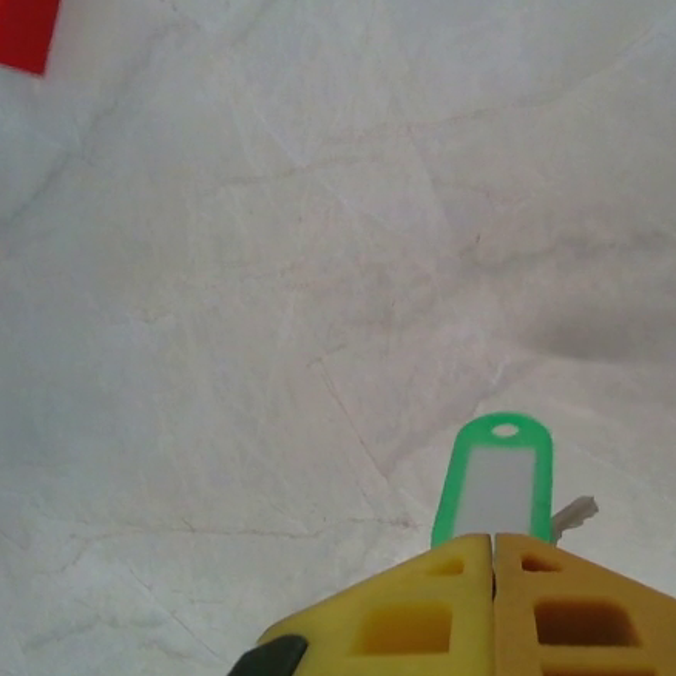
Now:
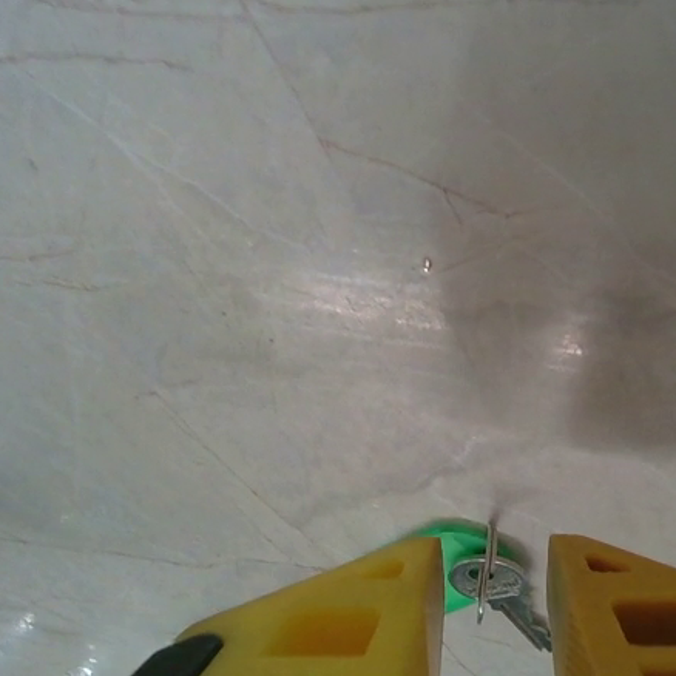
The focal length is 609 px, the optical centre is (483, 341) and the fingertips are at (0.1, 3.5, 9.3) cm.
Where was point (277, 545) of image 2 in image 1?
[368, 499]
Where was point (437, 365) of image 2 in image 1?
[482, 306]
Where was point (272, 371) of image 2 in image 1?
[390, 328]
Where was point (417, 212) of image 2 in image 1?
[473, 209]
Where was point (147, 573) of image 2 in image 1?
[269, 553]
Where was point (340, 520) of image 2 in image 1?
[415, 461]
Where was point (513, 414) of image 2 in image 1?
[525, 336]
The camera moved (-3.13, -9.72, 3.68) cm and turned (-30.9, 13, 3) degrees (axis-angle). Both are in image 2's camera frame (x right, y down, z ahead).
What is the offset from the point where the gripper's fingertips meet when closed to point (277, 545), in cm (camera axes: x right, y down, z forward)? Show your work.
Match in image 1: (368, 499)
Lens distortion: small
With the camera's turn undone = (368, 499) rotated by (30.9, -13, -3) degrees = (212, 171)
Disparity in y = 171 - 545 = -374 px
Pixels from centre = 171 - 341 = -170 px
Depth = (focal length * move down - pixels from centre * move ahead) / disparity = (609 * (-9.72) - (-170) * 3.68) / (-374) = (-5919.48 - (-625.6)) / (-374) = -5293.88 / (-374) = 14.2 cm
Right of the camera = (x - centre x) * depth / focal length = (277 - 483) * 14.2 / 609 = -4.8 cm
Down from the camera = (y - centre y) * depth / focal length = (545 - 341) * 14.2 / 609 = 4.8 cm
Offset = (right, down, depth) - fingertips = (-4.8, 4.8, 14.2) - (0.1, 3.5, 9.3) = (-4.9, 1.3, 4.9) cm
Is that point where the fingertips would close? no
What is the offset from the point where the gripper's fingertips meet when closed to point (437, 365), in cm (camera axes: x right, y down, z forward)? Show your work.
Match in image 1: (482, 306)
Lens distortion: small
With the camera's turn undone = (482, 306) rotated by (30.9, -13, -3) degrees = (310, -77)
Disparity in y = -77 - 365 = -442 px
Pixels from centre = -77 - 341 = -418 px
Depth = (focal length * move down - pixels from centre * move ahead) / disparity = (609 * (-9.72) - (-418) * 3.68) / (-442) = (-5919.48 - (-1538.24)) / (-442) = -4381.24 / (-442) = 9.9 cm
Right of the camera = (x - centre x) * depth / focal length = (437 - 483) * 9.9 / 609 = -0.7 cm
Down from the camera = (y - centre y) * depth / focal length = (365 - 341) * 9.9 / 609 = 0.4 cm
Offset = (right, down, depth) - fingertips = (-0.7, 0.4, 9.9) - (0.1, 3.5, 9.3) = (-0.8, -3.1, 0.6) cm
Is that point where the fingertips would close? no
